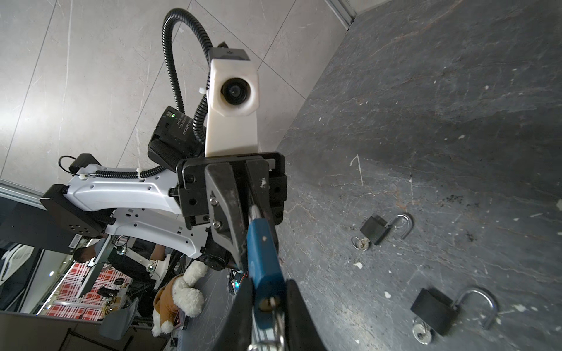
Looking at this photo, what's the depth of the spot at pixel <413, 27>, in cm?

41

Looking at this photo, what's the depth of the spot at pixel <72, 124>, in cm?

59

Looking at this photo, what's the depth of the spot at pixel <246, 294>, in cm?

7

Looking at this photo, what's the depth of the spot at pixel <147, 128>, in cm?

65

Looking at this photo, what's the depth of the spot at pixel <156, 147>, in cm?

24

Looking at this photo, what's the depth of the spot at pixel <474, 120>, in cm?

26

